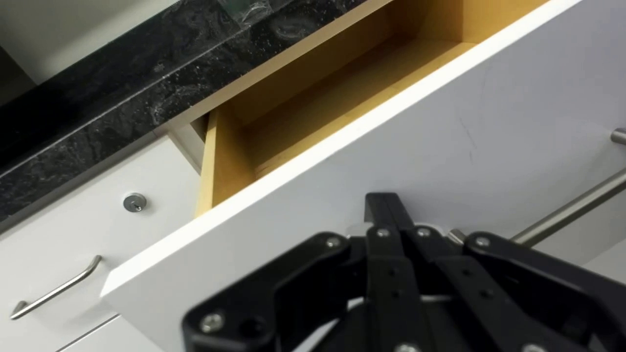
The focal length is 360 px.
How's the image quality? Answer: Fairly clear, with adequate lighting.
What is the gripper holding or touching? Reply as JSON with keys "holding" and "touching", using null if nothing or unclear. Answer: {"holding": null, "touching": null}
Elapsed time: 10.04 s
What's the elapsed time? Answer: The elapsed time is 10.04 s.
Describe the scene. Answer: A white cabinet under a dark, marbled countertop is seen at a tilt, with one drawer pulled open to show its bare wooden interior. Metal bar handles and a round lock are visible on the white fronts. A black gripper reaches in from the bottom of the view.
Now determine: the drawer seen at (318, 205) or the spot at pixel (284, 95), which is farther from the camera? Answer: spot at pixel (284, 95)
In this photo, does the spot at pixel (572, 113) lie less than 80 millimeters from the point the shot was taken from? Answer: No
